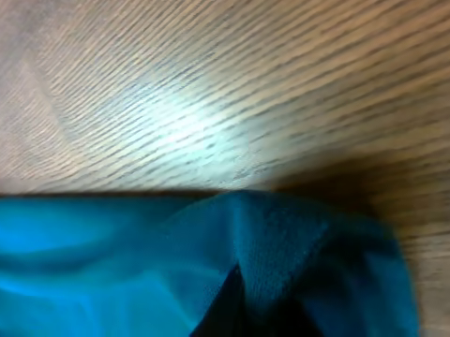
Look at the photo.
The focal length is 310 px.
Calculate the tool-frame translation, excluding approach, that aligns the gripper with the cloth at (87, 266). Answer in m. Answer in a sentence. Move 0.108 m to the left and 0.063 m down.
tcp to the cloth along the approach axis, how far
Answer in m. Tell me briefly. Looks like 0.073 m.
